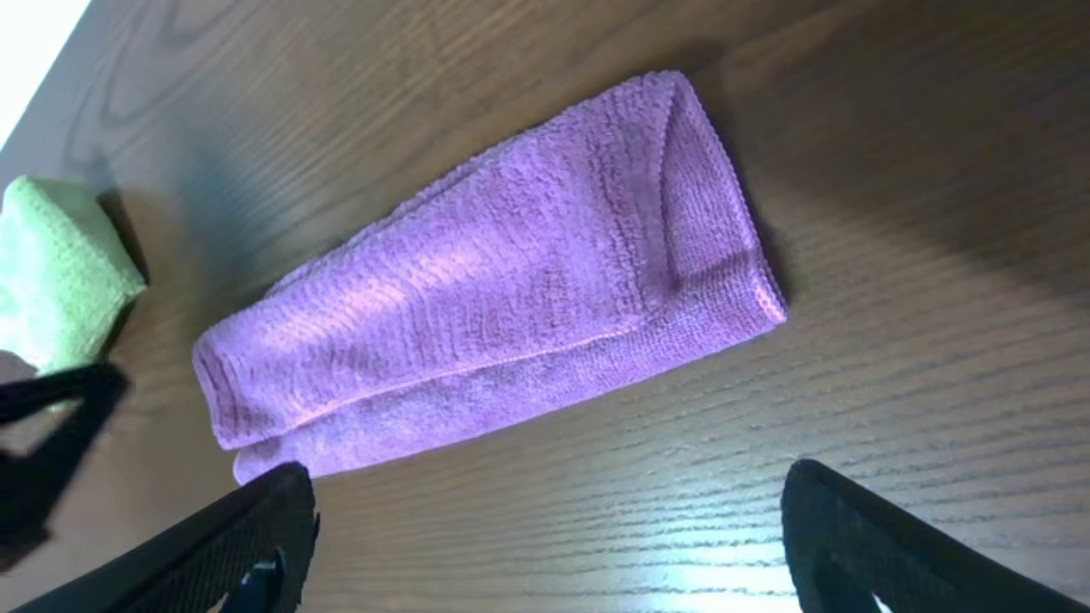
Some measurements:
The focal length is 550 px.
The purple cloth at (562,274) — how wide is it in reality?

10.6 centimeters.

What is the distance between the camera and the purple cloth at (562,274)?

20.1 centimeters.

